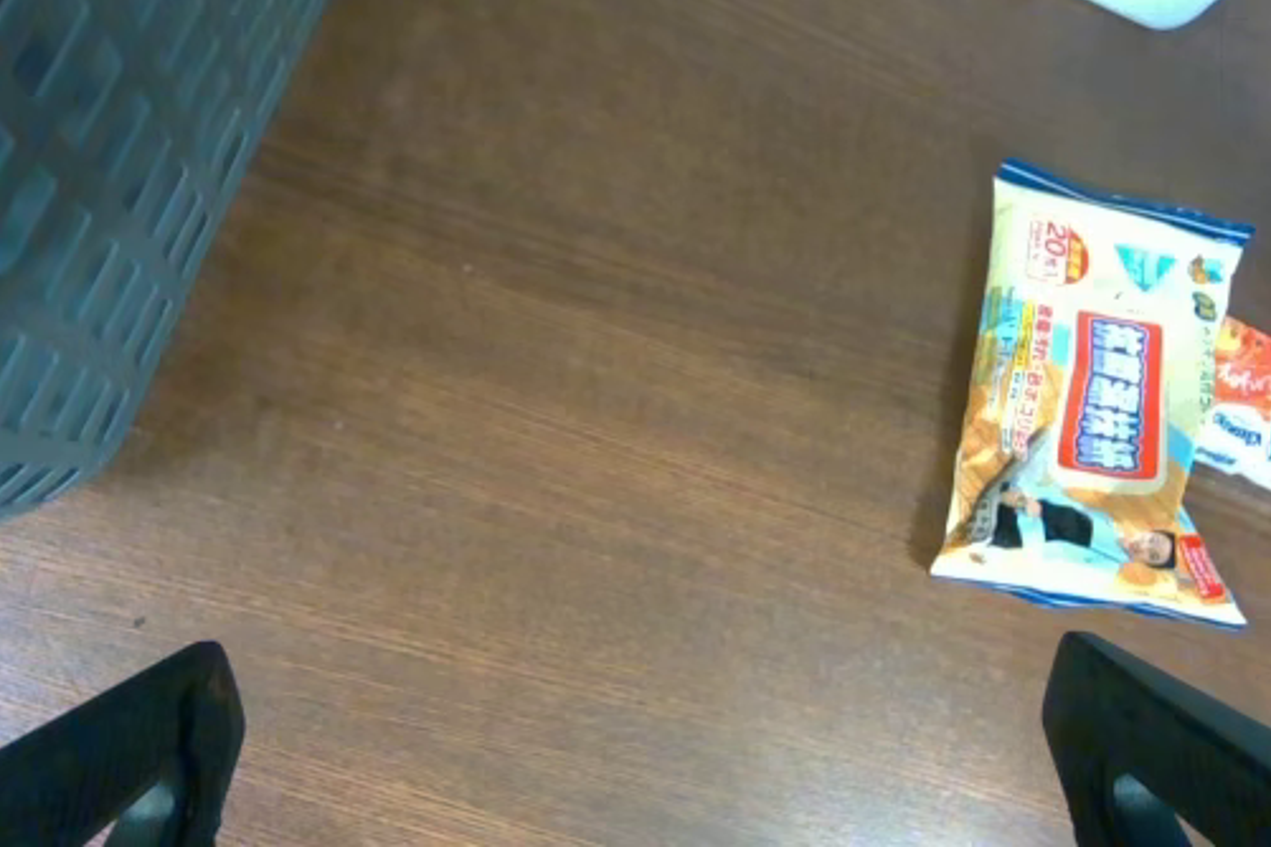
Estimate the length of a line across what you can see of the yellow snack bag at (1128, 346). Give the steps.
True span ~ 21.0 cm
Opposite edges: (1087, 603), (1152, 203)
Apparent span = sqrt((1152 - 1087)**2 + (603 - 203)**2) = 405 px
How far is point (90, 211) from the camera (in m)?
0.219
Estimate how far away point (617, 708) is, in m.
0.357
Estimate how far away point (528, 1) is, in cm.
41.5
